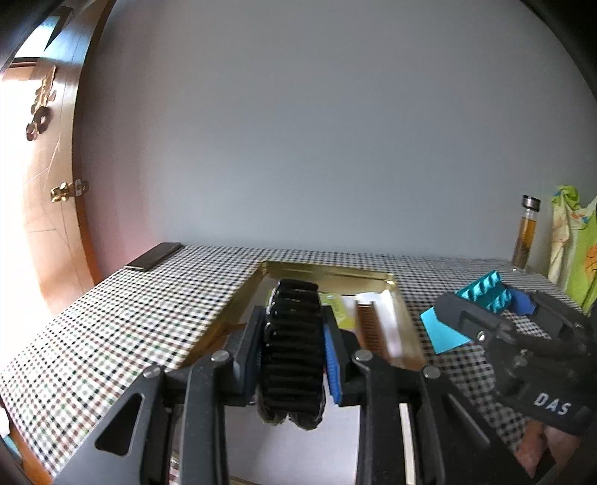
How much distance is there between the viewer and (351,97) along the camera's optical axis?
40.6cm

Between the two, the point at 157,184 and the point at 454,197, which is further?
the point at 157,184

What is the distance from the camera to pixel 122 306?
0.288 metres

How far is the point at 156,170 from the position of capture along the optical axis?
0.523 meters

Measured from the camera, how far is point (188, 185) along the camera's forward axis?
52.9 cm

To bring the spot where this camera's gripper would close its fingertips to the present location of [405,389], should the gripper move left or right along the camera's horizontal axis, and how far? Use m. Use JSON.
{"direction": "right", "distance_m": 0.041}

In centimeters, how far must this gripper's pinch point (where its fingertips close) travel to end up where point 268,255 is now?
37.8

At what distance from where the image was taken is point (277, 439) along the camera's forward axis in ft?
0.438

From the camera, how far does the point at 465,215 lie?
1.498 ft

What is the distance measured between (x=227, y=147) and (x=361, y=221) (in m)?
0.362

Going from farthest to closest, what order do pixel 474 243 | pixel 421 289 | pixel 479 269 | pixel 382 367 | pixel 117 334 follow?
pixel 474 243 → pixel 479 269 → pixel 421 289 → pixel 117 334 → pixel 382 367

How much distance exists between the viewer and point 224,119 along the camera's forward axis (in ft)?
1.507

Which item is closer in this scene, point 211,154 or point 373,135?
point 373,135

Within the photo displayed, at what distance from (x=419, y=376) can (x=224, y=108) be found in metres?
0.589

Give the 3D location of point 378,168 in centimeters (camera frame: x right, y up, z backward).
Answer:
(19.5, 19.1, -45.8)

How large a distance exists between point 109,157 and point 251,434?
82.6 cm

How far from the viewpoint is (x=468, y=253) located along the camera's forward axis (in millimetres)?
487

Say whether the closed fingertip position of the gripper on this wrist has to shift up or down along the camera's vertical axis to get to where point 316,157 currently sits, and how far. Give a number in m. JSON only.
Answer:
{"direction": "up", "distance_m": 0.249}

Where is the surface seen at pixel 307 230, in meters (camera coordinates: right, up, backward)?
(0.036, 0.056, -0.532)

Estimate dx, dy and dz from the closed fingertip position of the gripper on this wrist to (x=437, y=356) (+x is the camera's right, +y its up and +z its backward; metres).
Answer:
(0.172, -0.086, -0.078)

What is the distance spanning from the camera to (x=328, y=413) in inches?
6.15

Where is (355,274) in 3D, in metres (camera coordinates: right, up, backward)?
(0.091, -0.028, -0.316)

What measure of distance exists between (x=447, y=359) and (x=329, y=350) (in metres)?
0.216

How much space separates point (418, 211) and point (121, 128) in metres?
0.882

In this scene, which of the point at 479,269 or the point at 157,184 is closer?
the point at 479,269

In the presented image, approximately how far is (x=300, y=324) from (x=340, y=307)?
167 millimetres

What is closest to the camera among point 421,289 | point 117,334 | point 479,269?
point 117,334
